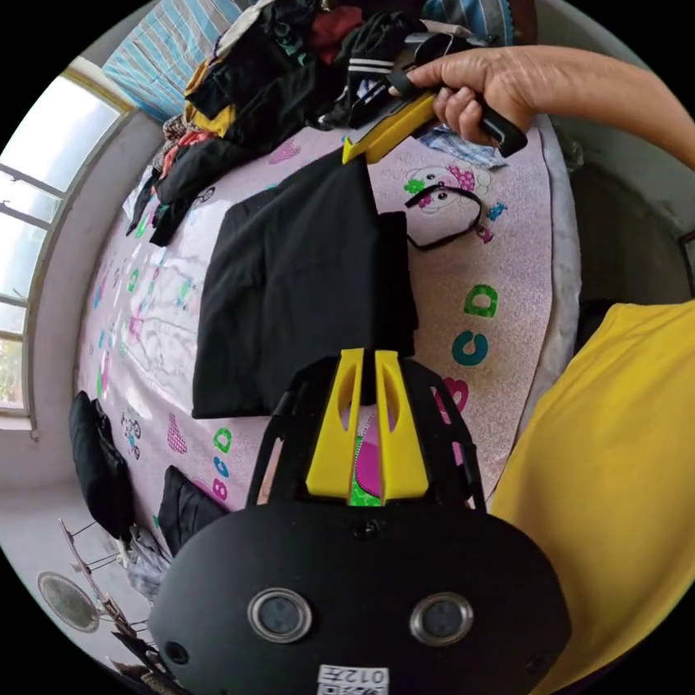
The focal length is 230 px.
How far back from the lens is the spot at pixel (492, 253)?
29.2 cm.

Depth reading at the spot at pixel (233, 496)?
39.0 cm.

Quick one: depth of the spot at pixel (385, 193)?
37.0 cm.

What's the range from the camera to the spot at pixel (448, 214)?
32.4 cm.

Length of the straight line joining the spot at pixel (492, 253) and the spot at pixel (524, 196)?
15.6 cm.

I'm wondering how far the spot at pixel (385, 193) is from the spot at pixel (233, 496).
67.4 cm.

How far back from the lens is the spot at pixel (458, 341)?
29.6 cm.

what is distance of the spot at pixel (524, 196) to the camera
28.0 cm.

